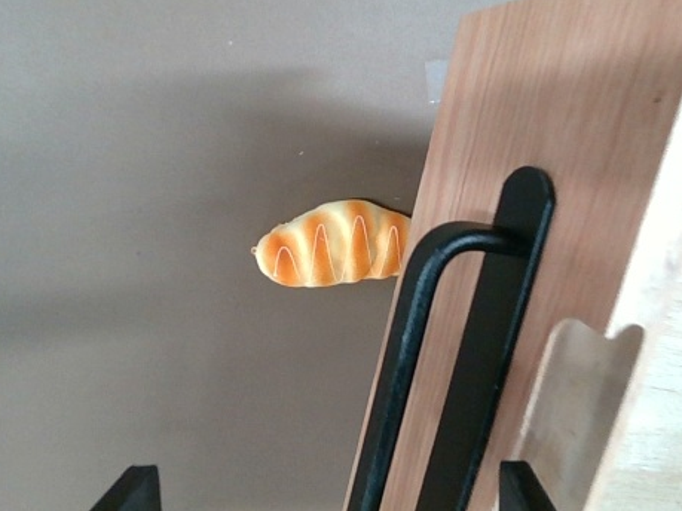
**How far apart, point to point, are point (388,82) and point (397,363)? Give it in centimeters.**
29.2

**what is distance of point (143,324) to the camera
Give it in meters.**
0.432

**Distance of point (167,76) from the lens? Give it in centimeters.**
39.2

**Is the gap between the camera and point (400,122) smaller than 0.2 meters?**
No

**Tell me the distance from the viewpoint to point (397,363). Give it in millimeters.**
181

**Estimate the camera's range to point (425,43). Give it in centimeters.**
42.1

